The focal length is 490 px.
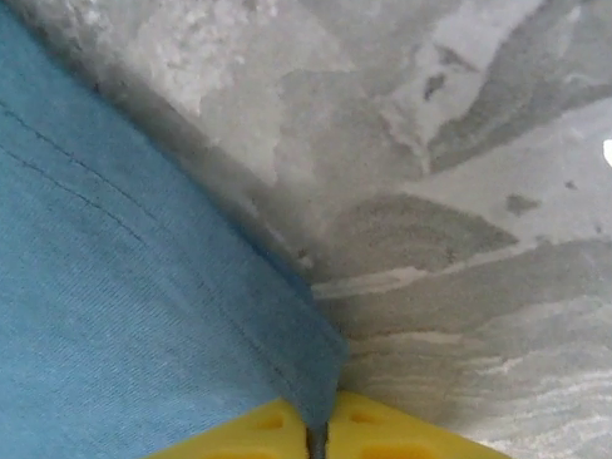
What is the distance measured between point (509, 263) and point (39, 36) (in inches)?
2.91

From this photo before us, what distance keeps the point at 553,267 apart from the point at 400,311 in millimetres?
24

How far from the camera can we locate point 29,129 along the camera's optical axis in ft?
0.237

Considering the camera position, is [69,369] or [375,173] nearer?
[375,173]

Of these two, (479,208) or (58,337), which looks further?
(58,337)

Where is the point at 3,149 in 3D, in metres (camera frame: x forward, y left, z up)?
(0.075, 0.046, 0.012)

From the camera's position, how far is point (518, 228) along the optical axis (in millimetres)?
67

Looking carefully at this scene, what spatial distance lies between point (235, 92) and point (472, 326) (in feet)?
0.166

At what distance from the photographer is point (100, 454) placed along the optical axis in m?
0.112

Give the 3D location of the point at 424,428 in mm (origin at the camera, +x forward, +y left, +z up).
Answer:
(75, -18, -31)

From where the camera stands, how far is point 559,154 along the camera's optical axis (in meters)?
0.061

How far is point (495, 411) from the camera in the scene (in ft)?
0.279

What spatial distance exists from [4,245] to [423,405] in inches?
3.12

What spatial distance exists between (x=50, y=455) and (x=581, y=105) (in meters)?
0.131

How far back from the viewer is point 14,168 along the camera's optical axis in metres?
0.076

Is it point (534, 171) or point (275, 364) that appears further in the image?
point (275, 364)

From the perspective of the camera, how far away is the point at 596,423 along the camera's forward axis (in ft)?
0.267

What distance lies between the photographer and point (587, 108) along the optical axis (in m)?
0.058

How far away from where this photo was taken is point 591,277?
0.068 meters

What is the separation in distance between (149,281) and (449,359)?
5.2cm

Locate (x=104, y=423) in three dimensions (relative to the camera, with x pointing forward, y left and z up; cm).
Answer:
(10.5, 4.3, -4.2)
